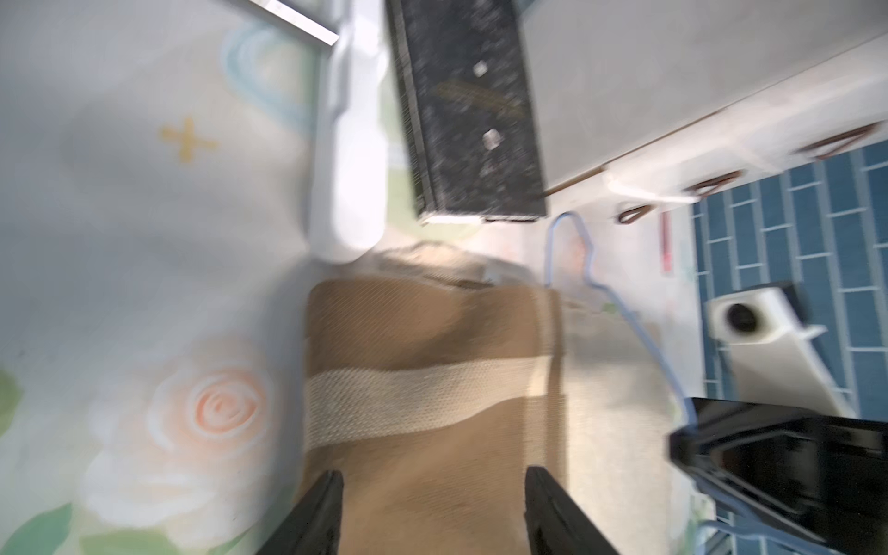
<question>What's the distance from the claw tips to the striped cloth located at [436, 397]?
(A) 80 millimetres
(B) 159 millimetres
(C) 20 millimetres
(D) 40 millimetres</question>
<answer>A</answer>
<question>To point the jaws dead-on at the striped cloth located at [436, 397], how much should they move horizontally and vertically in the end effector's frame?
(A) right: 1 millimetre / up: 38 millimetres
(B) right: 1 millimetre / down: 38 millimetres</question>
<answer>B</answer>
